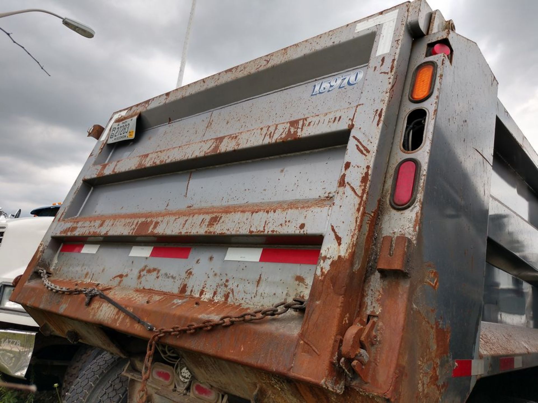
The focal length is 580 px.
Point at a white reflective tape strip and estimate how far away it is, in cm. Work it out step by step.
Position in the image: (384, 29)
Opposite edges: (381, 15), (382, 53)
Size in the image = √((382 − 381)² + (53 − 15)²) = 38 px
Physical size ≈ 16.5 cm
Distance = focal length × physical size ÷ size in the image = 580 × 16.5 ÷ 38 = 251.8 cm
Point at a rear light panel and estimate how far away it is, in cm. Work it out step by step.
Position in the image: (405, 184)
Opposite edges: (398, 209), (411, 158)
Size in the image = √((411 − 398)² + (209 − 158)²) = 53 px
Physical size ≈ 19.3 cm
Distance = focal length × physical size ÷ size in the image = 580 × 19.3 ÷ 53 = 211.2 cm
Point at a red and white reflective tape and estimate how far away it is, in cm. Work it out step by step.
Position in the image: (273, 255)
Opposite edges: (226, 253), (319, 256)
Size in the image = √((319 − 226)² + (256 − 253)²) = 93 px
Physical size ≈ 37.4 cm
Distance = focal length × physical size ÷ size in the image = 580 × 37.4 ÷ 93 = 233.2 cm
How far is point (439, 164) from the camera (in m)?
2.181
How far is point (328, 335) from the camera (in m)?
1.907
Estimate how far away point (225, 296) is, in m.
2.396
